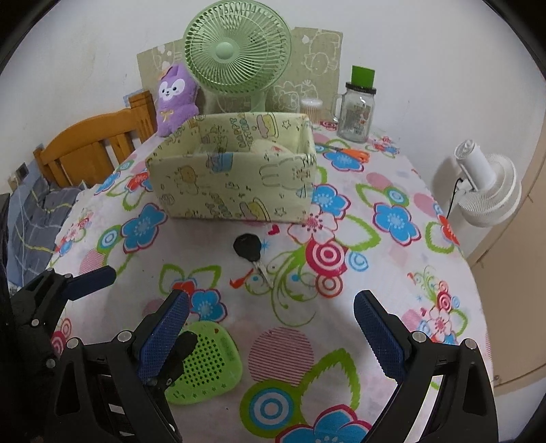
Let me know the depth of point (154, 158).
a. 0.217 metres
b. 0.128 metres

a

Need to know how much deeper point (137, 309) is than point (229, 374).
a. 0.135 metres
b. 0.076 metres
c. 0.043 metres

c

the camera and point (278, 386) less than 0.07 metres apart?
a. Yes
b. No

b

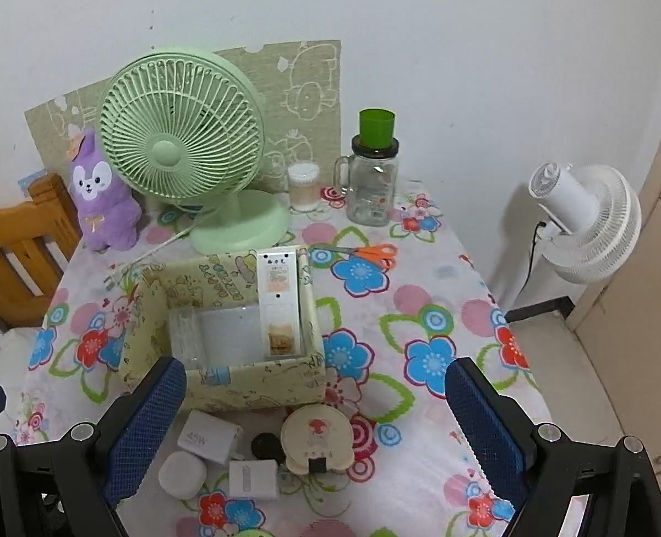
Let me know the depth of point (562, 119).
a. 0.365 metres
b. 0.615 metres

b

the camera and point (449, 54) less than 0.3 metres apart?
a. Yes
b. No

b

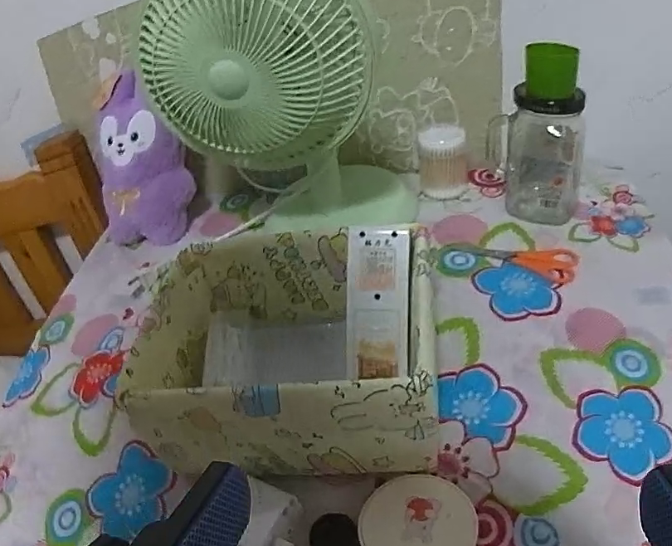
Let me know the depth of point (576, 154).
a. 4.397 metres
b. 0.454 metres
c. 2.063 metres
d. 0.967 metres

b

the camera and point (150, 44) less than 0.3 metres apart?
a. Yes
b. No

b

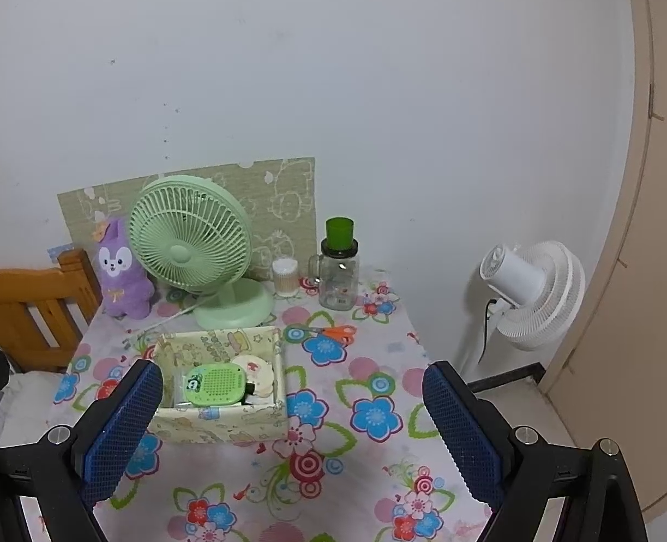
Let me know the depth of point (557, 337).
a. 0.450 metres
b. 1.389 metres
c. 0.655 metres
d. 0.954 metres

c

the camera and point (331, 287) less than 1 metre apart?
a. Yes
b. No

a

